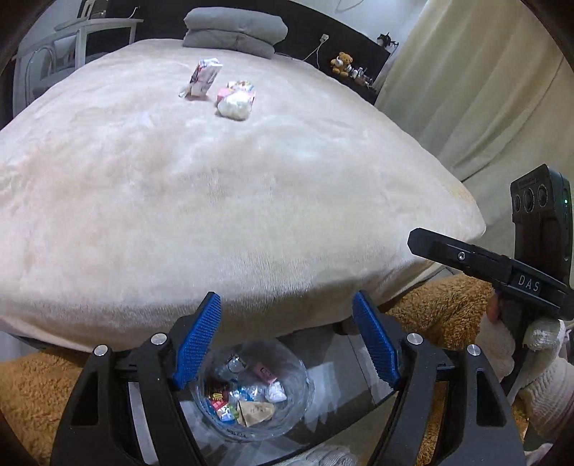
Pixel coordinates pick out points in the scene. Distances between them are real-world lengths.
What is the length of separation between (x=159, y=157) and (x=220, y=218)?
9.2 cm

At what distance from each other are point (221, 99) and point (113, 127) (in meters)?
0.18

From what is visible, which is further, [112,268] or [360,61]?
[360,61]

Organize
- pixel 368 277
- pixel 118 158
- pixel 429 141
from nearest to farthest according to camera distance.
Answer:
pixel 118 158, pixel 368 277, pixel 429 141

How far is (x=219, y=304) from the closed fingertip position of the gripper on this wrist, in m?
0.04

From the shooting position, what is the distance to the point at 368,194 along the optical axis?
0.965 ft

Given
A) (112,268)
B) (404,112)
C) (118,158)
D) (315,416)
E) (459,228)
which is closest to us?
(112,268)

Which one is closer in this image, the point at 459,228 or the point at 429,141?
the point at 459,228

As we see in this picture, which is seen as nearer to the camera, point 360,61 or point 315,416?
point 315,416

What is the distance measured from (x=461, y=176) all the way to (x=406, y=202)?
107.5cm

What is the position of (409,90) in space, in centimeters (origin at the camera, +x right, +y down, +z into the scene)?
(106.1, -130.4, 139.4)

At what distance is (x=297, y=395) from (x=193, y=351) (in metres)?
0.47

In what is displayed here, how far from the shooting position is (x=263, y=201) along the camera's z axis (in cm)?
21.6

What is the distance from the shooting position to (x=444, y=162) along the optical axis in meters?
1.09

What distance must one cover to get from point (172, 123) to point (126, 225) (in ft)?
0.51

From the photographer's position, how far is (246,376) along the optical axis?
475 millimetres

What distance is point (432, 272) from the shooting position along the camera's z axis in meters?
0.38

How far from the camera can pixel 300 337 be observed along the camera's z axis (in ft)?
2.05

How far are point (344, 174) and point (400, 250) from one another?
0.433ft

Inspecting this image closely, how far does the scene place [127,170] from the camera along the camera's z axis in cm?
15.8

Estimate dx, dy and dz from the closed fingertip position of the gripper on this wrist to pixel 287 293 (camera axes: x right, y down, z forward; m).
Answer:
(-0.001, 0.015, 0.067)

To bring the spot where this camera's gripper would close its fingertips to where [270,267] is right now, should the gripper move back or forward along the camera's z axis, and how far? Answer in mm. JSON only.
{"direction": "forward", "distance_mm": 60}

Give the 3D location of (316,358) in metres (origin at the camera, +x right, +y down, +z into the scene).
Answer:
(0.086, 0.361, 0.597)

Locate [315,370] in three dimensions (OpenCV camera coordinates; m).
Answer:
(0.079, 0.389, 0.573)

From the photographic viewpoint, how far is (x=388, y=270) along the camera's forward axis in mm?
274

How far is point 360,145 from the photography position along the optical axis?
397 millimetres

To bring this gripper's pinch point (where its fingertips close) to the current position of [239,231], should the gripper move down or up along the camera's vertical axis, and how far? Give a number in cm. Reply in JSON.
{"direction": "up", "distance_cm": 4.2}
